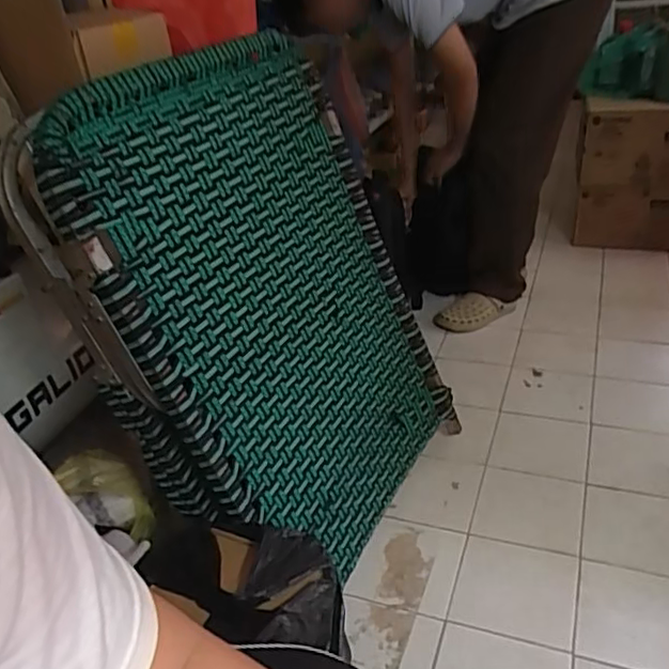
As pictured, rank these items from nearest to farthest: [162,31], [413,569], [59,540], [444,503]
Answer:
1. [59,540]
2. [162,31]
3. [413,569]
4. [444,503]

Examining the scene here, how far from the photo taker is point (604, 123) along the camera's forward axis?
2399mm

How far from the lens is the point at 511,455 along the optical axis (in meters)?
1.46

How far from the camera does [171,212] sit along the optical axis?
88.9 cm

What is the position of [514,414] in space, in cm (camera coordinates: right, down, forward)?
(44.4, 19.7, 160.8)

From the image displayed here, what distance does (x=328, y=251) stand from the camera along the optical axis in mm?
1197

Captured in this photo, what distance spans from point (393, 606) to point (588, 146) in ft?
6.23

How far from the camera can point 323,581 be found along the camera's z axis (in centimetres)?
82.2

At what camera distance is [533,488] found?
1368mm

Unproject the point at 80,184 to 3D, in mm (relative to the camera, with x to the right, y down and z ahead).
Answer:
(-303, -178, 773)

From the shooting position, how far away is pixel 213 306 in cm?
92.5

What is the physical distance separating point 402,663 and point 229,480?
44.7cm

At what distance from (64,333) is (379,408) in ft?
2.14

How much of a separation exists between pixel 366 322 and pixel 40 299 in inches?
25.12

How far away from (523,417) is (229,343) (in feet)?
3.02

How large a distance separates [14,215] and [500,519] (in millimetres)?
1017

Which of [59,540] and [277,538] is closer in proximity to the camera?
[59,540]

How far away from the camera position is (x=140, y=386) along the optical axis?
85.2 cm

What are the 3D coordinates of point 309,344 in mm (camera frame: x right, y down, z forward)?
(-43, 18, 1110)

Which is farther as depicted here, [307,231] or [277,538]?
[307,231]

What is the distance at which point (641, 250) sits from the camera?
2.51 m

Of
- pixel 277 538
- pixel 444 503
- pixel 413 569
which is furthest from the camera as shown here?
pixel 444 503

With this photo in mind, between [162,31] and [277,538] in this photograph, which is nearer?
[277,538]
